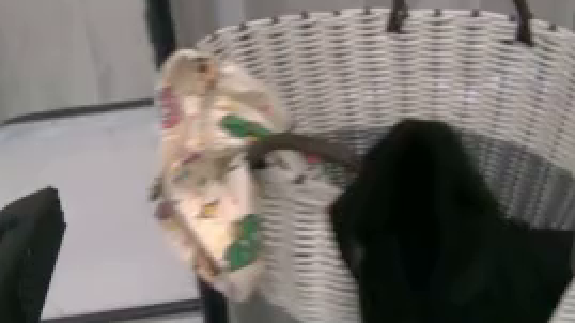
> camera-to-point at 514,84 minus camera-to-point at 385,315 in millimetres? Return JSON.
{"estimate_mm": 277}
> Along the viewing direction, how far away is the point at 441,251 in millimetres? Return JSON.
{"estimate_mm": 430}
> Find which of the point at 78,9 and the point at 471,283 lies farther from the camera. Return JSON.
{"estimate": "point at 78,9"}
